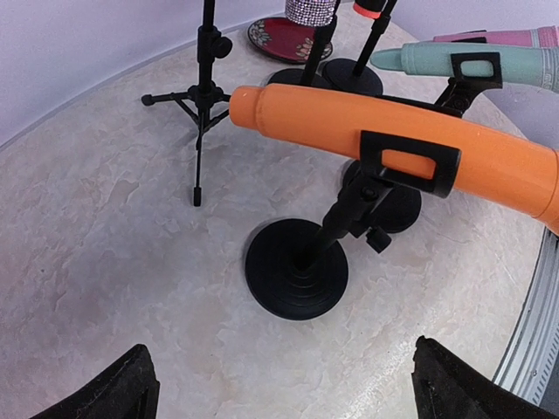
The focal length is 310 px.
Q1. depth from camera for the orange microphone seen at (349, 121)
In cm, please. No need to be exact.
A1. approx. 14cm

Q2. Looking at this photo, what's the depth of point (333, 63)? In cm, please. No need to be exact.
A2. approx. 50cm

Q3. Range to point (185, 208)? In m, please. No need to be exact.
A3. approx. 0.34m

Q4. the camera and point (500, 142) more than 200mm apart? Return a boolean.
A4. false

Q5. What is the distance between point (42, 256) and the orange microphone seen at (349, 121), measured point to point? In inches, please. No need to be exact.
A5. approx. 14in

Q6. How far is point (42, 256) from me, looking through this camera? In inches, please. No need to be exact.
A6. approx. 11in

